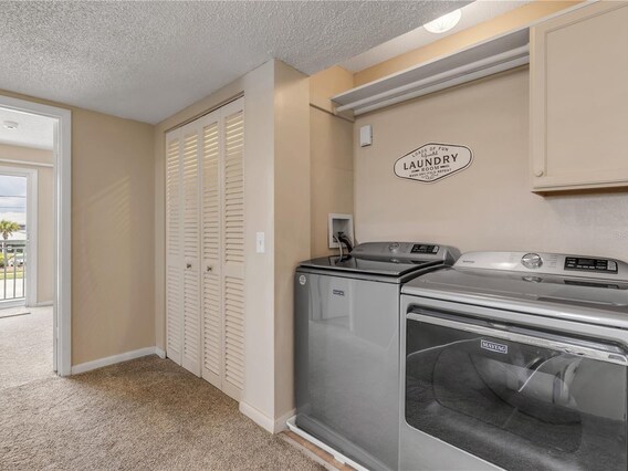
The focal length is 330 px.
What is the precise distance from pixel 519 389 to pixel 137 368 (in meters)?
2.79

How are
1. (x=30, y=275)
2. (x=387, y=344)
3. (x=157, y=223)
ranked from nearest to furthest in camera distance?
(x=387, y=344) < (x=157, y=223) < (x=30, y=275)

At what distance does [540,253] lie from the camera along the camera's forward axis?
170 centimetres

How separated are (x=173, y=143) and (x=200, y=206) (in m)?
0.80

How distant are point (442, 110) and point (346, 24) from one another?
0.82 metres

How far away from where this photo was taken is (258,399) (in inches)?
81.0

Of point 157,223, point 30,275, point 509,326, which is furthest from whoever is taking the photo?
point 30,275

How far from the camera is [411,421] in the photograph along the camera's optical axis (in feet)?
5.00

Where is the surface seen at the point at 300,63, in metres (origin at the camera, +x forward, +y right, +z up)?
(2.02, -0.09, 1.05)

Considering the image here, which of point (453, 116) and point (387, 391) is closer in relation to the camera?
point (387, 391)

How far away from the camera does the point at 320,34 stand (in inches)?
68.7

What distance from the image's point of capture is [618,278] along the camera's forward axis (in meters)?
1.45

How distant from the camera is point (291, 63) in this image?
2011 millimetres

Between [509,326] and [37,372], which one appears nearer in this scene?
[509,326]

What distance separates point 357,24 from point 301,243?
1229 millimetres

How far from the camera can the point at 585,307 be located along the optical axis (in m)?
1.13

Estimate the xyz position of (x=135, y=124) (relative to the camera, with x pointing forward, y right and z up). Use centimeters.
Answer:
(304, -168, 104)

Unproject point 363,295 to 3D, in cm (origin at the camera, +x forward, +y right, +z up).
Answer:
(171, 25, -31)

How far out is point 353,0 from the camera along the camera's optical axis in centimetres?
150

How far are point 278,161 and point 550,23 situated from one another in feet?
4.67

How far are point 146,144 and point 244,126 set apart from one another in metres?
1.53

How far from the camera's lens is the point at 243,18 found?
1584 mm

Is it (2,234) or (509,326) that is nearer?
(509,326)
